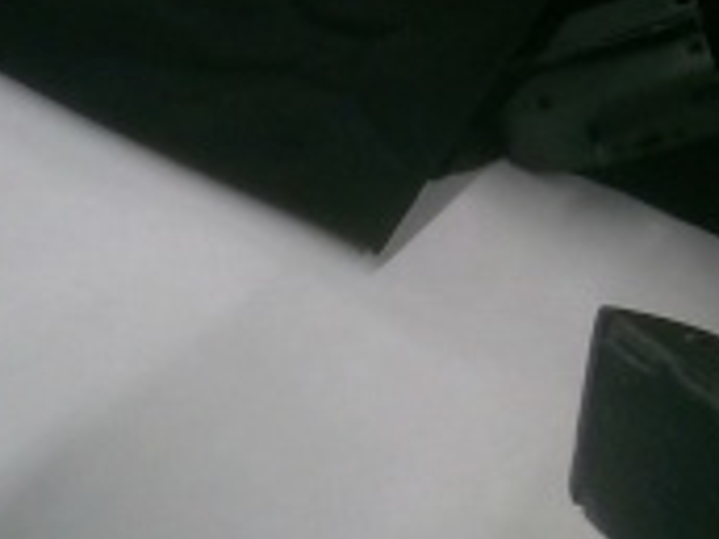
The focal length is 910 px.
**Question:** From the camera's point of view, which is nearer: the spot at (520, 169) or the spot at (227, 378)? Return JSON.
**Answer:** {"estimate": "spot at (227, 378)"}

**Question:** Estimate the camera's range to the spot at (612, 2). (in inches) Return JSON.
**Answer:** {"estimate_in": 7.7}

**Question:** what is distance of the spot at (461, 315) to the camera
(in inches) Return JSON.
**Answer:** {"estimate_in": 7.1}

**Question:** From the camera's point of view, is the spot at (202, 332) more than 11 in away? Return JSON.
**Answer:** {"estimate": false}

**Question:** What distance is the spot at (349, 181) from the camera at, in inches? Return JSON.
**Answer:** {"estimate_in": 7.0}

